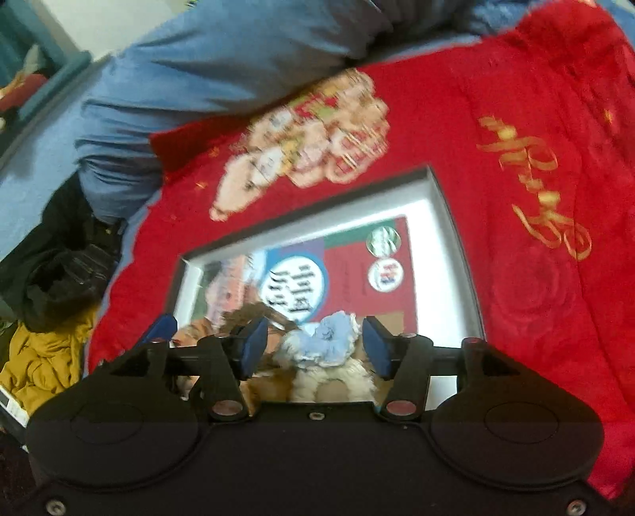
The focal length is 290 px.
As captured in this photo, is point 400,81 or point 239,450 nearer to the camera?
point 239,450

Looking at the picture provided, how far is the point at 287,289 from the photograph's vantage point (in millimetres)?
285

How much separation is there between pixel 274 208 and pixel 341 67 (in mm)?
341

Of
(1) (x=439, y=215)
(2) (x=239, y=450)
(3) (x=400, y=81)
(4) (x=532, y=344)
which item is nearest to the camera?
(2) (x=239, y=450)

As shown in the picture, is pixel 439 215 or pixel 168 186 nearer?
pixel 439 215

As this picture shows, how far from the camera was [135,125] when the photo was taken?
493 mm

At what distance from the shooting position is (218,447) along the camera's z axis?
43mm

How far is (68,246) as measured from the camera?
1.859 ft

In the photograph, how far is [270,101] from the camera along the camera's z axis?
53.2 centimetres

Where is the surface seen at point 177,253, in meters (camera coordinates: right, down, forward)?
(-0.216, 0.006, 0.428)

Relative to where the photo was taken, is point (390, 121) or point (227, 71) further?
point (227, 71)

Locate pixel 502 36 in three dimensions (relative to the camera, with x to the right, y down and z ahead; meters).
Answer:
(0.325, -0.369, 0.333)

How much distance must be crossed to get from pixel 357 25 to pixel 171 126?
0.406 metres

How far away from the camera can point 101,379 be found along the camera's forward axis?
5.4 cm

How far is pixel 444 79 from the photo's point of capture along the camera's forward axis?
354 mm

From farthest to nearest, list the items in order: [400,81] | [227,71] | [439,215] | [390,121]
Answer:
[227,71], [400,81], [390,121], [439,215]

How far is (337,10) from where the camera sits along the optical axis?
0.368 m

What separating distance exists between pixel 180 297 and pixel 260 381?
201mm

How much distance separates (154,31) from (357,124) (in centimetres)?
51.1

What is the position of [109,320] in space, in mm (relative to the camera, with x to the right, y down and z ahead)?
(-354, 123, 408)

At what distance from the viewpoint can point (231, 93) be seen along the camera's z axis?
1.614 feet

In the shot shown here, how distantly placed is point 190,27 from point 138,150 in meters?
0.285

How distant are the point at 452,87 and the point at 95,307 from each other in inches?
30.61
